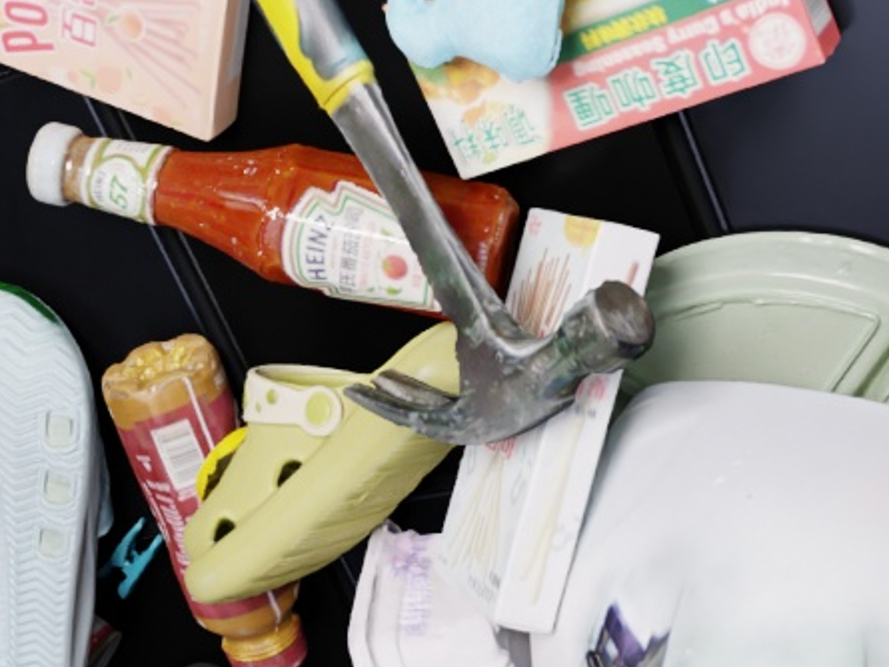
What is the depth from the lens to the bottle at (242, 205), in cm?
76.3
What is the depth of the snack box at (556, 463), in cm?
71.5
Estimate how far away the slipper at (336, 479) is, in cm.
81.4
